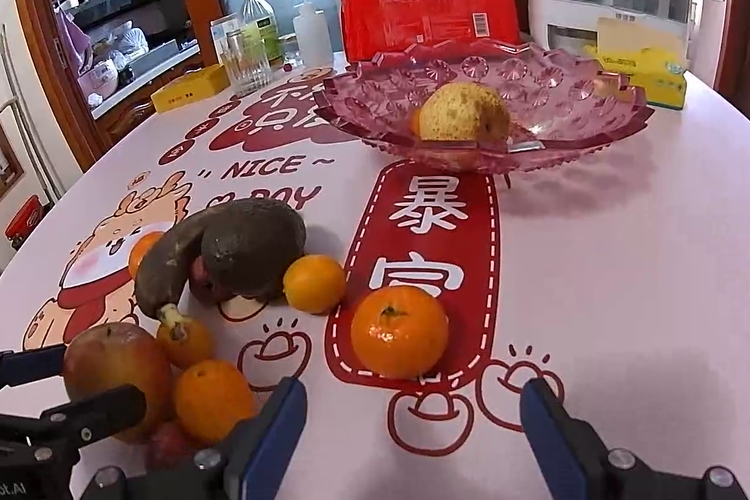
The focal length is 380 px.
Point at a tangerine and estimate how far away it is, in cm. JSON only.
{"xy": [399, 328], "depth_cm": 15.9}
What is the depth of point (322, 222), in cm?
26.9
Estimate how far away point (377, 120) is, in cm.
31.4
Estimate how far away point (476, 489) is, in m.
0.141
